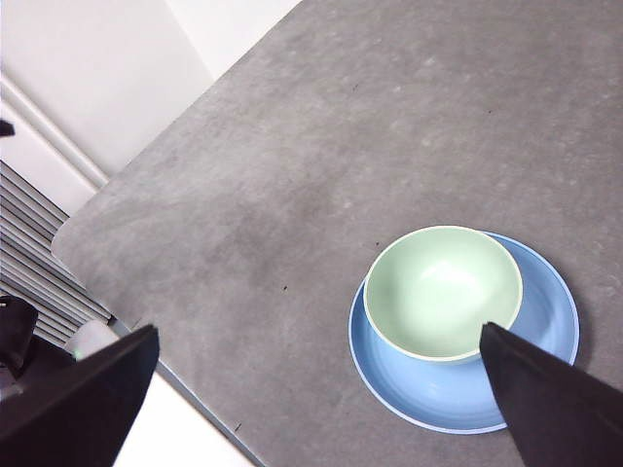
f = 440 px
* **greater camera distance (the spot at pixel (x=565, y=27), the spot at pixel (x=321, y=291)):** the spot at pixel (x=565, y=27)
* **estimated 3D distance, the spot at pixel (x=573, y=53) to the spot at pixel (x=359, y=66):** 317 mm
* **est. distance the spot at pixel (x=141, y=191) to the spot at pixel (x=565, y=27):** 700 mm
